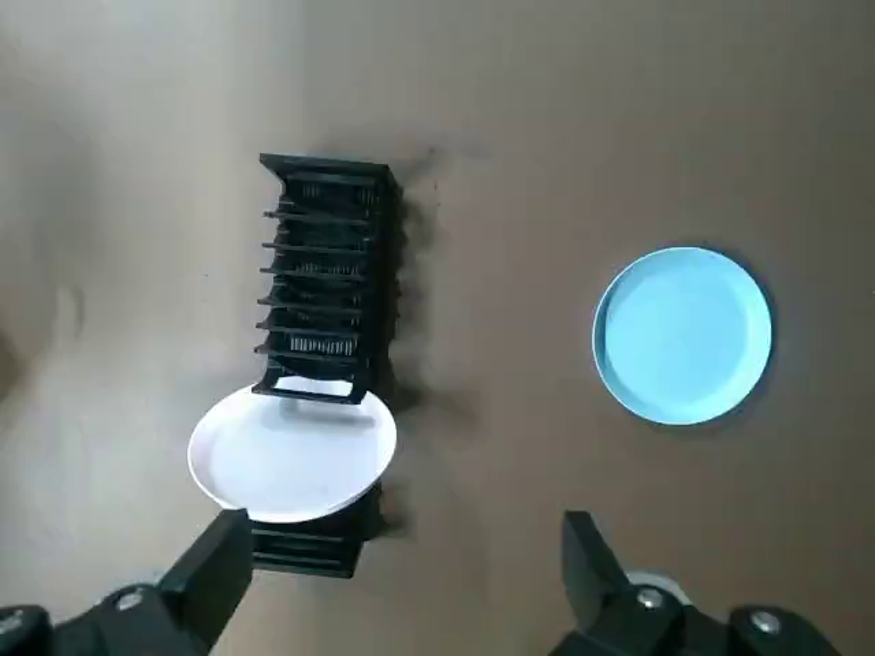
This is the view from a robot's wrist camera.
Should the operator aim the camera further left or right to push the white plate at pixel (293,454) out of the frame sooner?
right
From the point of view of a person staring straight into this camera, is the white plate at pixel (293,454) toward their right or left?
right
